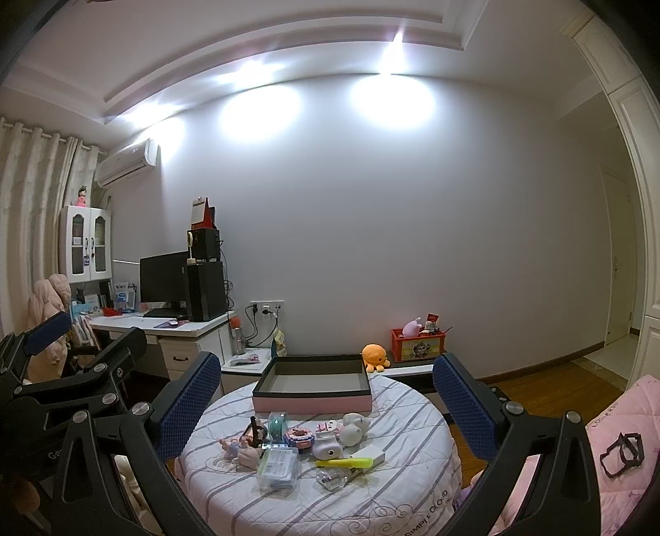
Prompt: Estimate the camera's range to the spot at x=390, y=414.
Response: 0.499 metres.

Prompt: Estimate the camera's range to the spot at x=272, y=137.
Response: 1.611 metres.

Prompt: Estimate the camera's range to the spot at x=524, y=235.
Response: 1.509 metres.

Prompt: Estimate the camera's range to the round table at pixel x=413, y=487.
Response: 0.276 metres.

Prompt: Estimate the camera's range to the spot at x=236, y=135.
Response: 1.633 metres.

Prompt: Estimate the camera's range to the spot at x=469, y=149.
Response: 1.493 metres.

